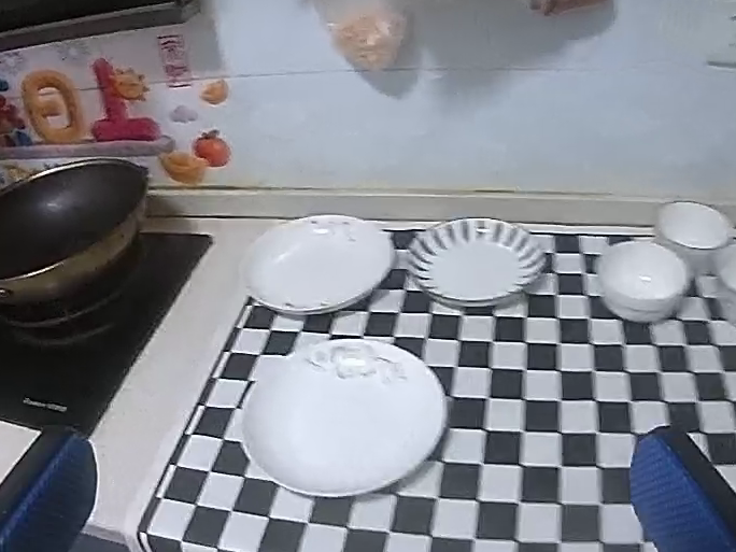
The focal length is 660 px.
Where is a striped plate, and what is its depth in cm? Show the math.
Pixel: (477, 260)
Endpoints: (409, 265), (544, 260)
Apparent size = sqrt((544 - 409)**2 + (265 - 260)**2) = 135 px
True size ~ 18.0 cm
Depth = focal length * true size / apparent size = 660 * 18.0 / 135 = 88.0 cm
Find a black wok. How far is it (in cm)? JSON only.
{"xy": [50, 239], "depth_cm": 91.4}
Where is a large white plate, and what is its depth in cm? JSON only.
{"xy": [345, 416], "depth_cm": 69.6}
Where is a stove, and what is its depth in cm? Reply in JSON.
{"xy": [12, 336], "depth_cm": 84.8}
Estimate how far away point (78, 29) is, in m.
0.808
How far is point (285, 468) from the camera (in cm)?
63.9
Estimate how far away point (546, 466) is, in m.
0.608
